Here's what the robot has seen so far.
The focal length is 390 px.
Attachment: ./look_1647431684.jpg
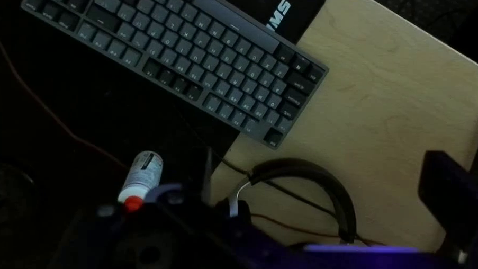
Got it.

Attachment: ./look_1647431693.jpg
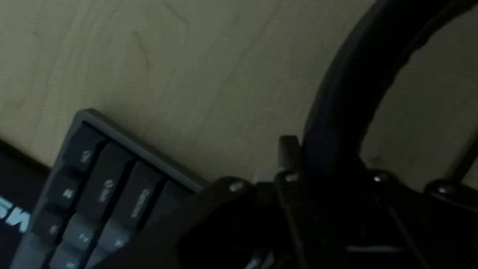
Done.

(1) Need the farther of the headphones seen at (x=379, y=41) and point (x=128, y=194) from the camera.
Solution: point (x=128, y=194)
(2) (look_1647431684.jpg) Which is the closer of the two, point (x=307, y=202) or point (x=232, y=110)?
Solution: point (x=232, y=110)
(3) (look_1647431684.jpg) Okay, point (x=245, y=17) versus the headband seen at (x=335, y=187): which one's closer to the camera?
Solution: point (x=245, y=17)
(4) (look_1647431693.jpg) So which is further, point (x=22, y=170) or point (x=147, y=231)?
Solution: point (x=22, y=170)
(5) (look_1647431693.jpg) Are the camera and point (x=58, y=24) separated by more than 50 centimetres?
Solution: nope
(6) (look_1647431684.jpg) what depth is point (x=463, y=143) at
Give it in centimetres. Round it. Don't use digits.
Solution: fifty-seven centimetres
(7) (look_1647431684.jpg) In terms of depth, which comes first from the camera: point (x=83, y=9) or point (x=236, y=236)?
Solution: point (x=236, y=236)
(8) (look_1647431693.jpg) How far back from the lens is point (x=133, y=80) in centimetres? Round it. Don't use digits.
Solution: twenty-two centimetres
